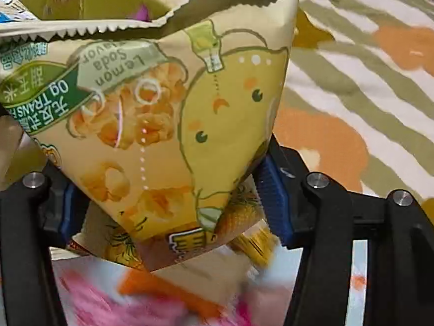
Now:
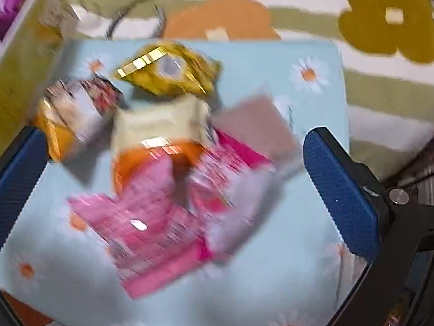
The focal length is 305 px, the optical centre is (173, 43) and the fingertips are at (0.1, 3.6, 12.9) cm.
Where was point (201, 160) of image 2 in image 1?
[206, 323]
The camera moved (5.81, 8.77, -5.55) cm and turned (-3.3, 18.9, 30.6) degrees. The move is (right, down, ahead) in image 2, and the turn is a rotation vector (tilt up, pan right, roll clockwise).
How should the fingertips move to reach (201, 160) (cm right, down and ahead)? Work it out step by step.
Match in image 1: (206, 323)
Lens distortion: too large to triangulate
Estimated depth ≈ 26.7 cm
Right of the camera ≈ 2.6 cm
Down from the camera ≈ 10.8 cm
Offset = (right, down, depth) - fingertips = (2.6, 10.8, 26.7) - (0.1, 3.6, 12.9) = (2.5, 7.2, 13.8) cm
Between the fingers? no
